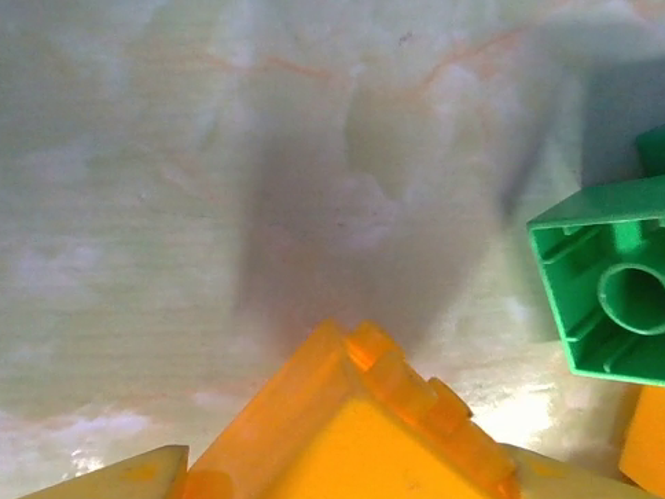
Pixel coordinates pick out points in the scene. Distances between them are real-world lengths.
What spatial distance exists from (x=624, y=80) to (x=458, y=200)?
0.041 metres

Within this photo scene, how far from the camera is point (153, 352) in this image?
99mm

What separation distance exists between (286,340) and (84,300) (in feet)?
0.122

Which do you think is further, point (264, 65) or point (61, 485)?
point (264, 65)

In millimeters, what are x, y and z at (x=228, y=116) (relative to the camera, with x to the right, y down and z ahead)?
(-18, -24, 97)

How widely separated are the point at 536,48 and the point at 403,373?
0.068 metres

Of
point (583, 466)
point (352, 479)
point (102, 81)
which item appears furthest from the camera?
point (583, 466)

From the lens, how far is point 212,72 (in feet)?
0.313

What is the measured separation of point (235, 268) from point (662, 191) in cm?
7.3

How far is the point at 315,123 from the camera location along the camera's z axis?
3.90 inches

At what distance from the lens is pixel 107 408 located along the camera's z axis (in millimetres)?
98

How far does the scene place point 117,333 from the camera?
9.7cm

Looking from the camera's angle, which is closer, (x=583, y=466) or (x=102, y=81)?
(x=102, y=81)

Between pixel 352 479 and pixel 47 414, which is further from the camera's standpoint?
pixel 47 414

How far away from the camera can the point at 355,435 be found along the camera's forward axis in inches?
2.53

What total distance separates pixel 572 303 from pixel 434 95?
1.83 inches

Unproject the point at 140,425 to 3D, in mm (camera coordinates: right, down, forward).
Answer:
(-36, 33, 100)

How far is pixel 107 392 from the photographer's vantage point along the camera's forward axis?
0.322ft

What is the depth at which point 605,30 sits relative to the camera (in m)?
0.106

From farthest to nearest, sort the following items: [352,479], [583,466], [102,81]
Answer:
[583,466] → [102,81] → [352,479]

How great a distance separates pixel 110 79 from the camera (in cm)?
9.3

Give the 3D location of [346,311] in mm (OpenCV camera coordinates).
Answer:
(3, 12, 104)
